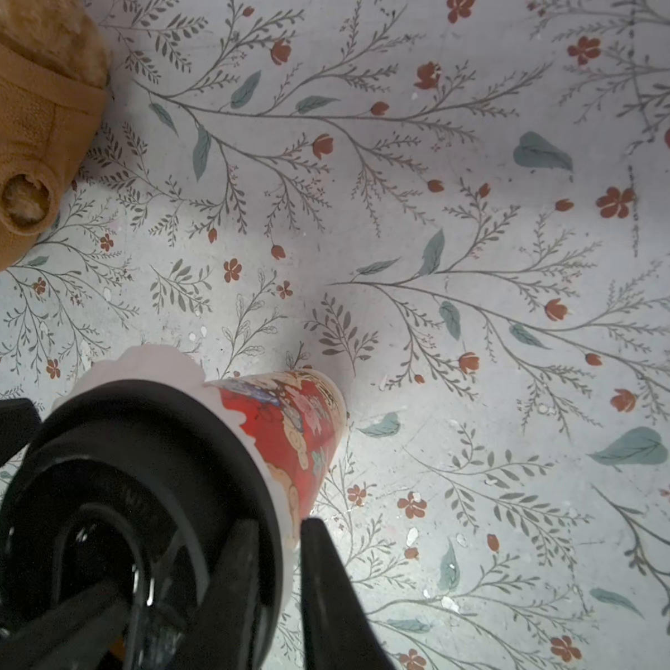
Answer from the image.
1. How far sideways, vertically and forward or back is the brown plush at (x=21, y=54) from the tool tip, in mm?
left 182 / up 130 / forward 247
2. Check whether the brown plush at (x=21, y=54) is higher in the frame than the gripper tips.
yes
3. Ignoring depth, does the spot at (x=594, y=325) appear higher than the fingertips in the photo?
yes
